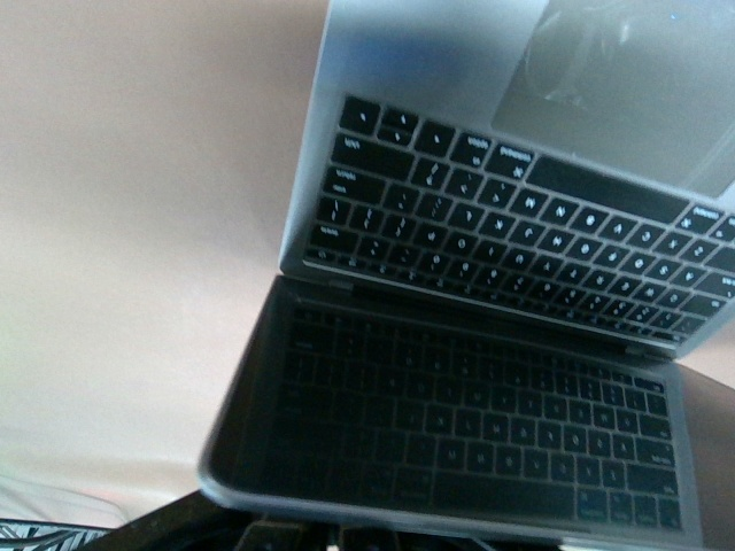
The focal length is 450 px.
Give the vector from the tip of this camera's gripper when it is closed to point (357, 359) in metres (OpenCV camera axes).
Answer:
(0.003, -0.018, 0.084)

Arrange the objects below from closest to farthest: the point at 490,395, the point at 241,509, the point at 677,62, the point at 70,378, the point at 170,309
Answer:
the point at 241,509, the point at 677,62, the point at 490,395, the point at 170,309, the point at 70,378

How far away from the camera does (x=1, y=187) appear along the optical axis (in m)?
0.242

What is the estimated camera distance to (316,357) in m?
0.240

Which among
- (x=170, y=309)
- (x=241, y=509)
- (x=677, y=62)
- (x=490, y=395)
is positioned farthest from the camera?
(x=170, y=309)

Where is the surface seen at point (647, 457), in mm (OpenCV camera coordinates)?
(167, 107, 267)

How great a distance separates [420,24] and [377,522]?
182 mm

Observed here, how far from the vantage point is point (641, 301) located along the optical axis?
289mm

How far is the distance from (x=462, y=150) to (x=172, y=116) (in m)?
0.143

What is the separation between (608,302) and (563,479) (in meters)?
0.119

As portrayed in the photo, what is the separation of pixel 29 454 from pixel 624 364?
553 millimetres

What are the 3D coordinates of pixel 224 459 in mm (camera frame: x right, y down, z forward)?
(-60, 74, 181)

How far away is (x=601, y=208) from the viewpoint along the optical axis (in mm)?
242

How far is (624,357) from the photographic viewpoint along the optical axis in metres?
0.320

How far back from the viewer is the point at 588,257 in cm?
26.5

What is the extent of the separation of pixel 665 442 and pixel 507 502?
13.5 cm

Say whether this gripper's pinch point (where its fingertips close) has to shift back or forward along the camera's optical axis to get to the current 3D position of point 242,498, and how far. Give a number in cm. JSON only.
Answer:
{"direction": "back", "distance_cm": 5.3}

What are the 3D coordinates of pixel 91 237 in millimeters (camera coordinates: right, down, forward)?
(-168, -26, 264)

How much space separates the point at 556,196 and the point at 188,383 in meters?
0.305

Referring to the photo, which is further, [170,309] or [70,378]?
[70,378]

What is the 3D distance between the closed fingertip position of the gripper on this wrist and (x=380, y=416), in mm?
66

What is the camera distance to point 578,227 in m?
0.251

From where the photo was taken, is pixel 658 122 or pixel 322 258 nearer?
pixel 658 122

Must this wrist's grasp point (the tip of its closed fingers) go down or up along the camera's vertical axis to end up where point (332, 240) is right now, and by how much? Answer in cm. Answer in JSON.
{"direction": "up", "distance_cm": 8.5}

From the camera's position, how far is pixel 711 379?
0.346 metres

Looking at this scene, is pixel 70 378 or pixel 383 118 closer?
pixel 383 118

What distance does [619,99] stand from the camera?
0.203m
